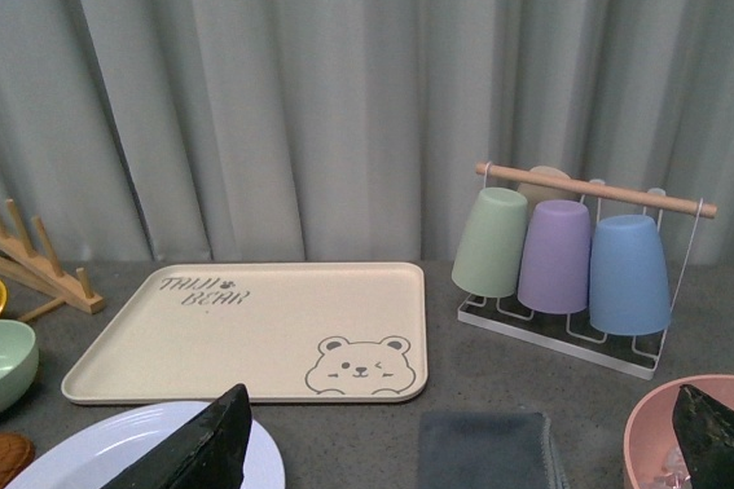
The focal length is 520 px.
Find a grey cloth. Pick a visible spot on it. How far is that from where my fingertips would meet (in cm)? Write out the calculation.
Where the fingertips would meet: pixel (450, 397), depth: about 10.0 cm
Grey cloth: pixel (493, 488), depth: about 42.3 cm
Forward = object depth - fingertip depth = 42.3 - 10.0 = 32.3 cm
Right of the fingertips: about 6.1 cm
Down from the fingertips: about 14.8 cm
Total distance = sqrt(forward^2 + right^2 + down^2) = sqrt(32.3^2 + 6.1^2 + 14.8^2) = 36.0 cm
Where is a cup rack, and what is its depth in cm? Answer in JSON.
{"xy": [568, 334], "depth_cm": 60.2}
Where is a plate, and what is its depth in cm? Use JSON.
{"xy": [88, 459], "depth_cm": 42.5}
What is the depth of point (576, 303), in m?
0.544
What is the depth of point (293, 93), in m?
0.670
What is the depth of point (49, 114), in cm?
66.3
